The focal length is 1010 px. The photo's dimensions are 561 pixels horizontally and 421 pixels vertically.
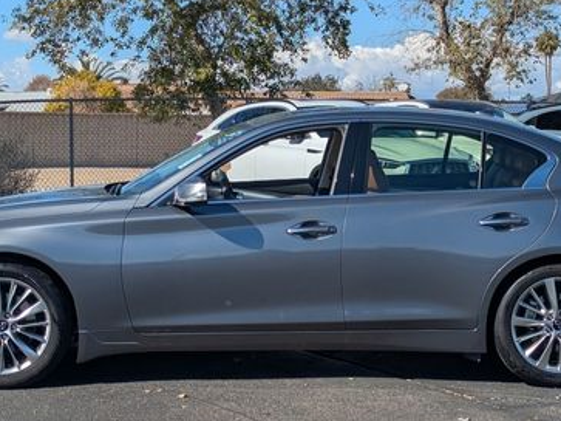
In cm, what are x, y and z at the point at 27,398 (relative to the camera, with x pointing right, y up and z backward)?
(-136, -100, -539)

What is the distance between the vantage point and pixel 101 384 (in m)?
5.66

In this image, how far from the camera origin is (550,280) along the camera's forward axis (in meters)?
5.62

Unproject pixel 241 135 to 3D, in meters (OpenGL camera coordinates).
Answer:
(-0.23, 0.44, -5.85)

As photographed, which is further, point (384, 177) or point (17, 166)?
point (17, 166)

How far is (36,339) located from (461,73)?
19.0m

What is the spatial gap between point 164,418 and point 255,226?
3.76 feet

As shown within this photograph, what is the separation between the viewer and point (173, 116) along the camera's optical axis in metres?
18.9

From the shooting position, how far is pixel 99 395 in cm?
546

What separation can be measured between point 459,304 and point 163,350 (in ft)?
5.45

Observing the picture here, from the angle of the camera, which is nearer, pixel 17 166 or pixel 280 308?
pixel 280 308

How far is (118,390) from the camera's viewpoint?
5.55m

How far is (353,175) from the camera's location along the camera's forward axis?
5.71 m

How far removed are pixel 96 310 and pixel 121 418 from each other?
2.23 ft

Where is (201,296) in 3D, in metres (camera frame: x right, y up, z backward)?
(-0.43, -0.47, -5.49)

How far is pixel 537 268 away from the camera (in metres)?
5.64

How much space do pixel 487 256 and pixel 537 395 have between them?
2.65ft

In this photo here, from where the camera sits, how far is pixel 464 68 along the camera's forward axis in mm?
23127

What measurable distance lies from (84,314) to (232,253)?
0.88 m

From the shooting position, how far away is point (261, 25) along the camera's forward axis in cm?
1789
